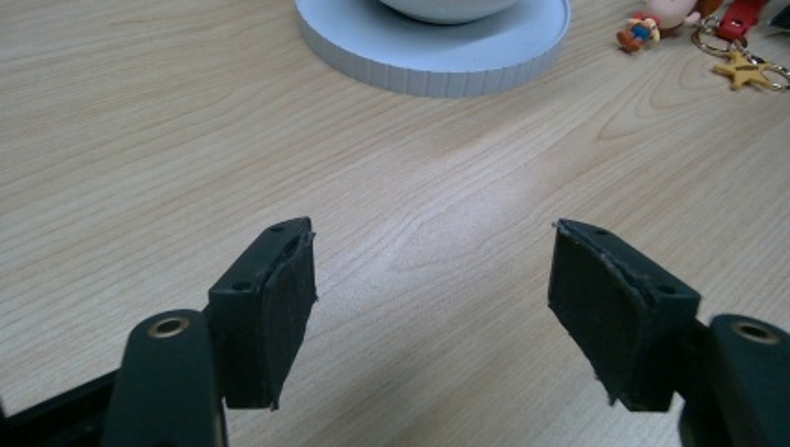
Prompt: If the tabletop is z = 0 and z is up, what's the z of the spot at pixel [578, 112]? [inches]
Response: 0.0

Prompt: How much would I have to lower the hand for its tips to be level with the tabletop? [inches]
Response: 1.6

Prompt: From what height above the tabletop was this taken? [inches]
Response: 5.5

